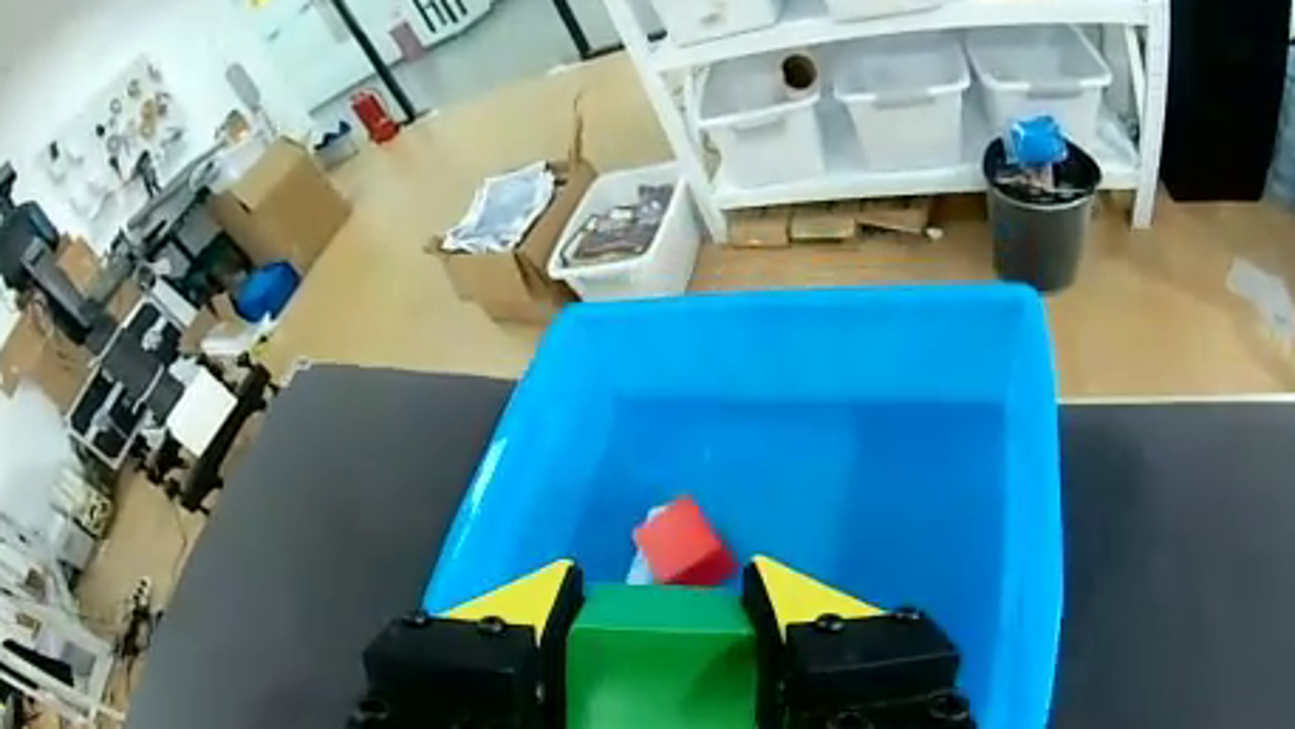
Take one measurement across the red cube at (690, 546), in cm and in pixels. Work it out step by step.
True span ≈ 3.0 cm
Opposite edges: (654, 572), (714, 530)
Span in pixels = √((714 − 654)² + (572 − 530)²) = 73 px
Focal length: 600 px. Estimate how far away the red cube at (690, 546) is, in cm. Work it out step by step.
Depth = focal length × true span / span in pixels = 600 × 3.0 / 73 = 24.7 cm
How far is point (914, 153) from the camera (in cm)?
122.0
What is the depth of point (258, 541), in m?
0.376
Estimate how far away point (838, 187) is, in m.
1.342
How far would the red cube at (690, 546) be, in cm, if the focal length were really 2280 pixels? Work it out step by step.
Depth = focal length × true span / span in pixels = 2280 × 3.0 / 73 = 93.7 cm
